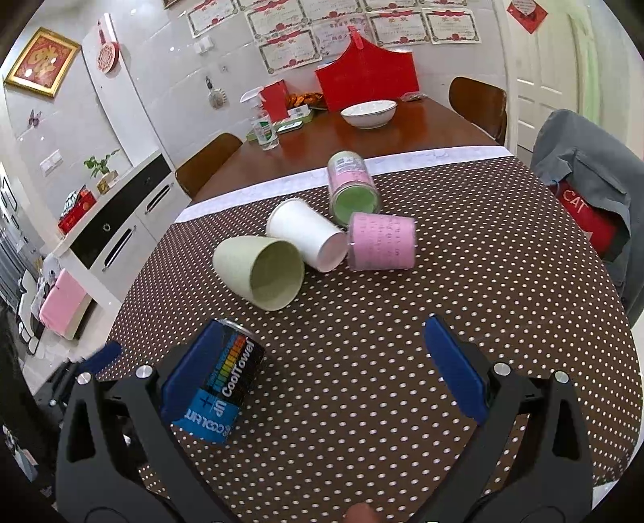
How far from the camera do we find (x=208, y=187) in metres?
0.701

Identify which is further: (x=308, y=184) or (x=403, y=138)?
(x=403, y=138)

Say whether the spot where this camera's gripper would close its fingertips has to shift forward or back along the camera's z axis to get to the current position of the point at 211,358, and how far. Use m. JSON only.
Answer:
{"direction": "back", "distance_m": 0.035}

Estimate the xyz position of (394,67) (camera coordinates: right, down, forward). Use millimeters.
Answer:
(290, -737, 789)

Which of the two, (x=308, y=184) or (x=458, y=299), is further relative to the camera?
(x=308, y=184)

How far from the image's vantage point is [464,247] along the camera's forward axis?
26.6 cm

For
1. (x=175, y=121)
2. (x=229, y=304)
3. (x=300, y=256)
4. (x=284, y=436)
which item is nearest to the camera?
(x=284, y=436)

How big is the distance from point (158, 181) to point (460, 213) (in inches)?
62.63

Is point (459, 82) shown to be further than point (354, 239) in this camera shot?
Yes

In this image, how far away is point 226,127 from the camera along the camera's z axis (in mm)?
1217

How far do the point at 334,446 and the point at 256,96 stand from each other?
87.7cm

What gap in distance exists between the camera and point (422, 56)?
867 mm

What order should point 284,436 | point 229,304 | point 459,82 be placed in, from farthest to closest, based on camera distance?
point 459,82
point 229,304
point 284,436

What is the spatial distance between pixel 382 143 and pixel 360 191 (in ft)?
1.033

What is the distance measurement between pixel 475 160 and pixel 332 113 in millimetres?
716

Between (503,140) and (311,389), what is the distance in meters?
0.948

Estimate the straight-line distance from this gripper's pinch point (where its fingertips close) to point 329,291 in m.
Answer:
0.157

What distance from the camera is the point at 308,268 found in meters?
0.322

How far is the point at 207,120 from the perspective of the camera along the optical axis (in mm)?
1183

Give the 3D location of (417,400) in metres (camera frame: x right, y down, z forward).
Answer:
(0.080, 0.129, 0.170)

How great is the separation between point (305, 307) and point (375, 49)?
996 millimetres

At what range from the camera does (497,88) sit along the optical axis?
548 millimetres

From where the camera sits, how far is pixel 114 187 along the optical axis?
93.2 cm

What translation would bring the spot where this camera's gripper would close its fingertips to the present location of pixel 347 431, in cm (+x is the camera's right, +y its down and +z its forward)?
(2.0, 11.8, 3.8)

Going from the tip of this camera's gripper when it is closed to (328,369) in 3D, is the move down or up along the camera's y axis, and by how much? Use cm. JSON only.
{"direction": "down", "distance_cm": 7.9}

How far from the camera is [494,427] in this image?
39 mm

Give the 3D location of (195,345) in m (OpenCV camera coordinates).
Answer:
(-0.051, 0.039, 0.084)
